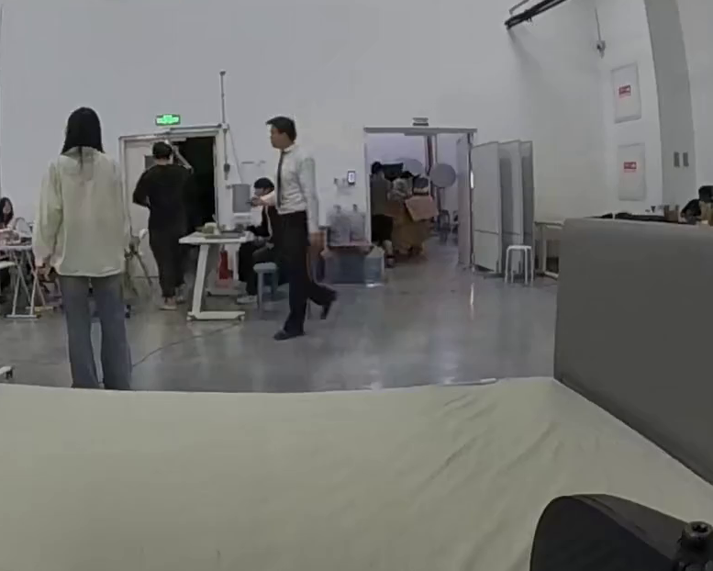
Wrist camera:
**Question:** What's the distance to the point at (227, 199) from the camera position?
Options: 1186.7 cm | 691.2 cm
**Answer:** 691.2 cm

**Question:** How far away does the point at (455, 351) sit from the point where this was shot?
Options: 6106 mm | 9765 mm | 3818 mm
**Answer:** 3818 mm

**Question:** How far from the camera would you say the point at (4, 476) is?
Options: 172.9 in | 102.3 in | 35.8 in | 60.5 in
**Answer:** 35.8 in

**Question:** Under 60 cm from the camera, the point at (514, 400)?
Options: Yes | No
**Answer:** No

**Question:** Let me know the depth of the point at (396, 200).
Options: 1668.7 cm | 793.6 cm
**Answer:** 793.6 cm

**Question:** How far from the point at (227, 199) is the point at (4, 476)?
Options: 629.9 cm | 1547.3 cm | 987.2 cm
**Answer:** 629.9 cm

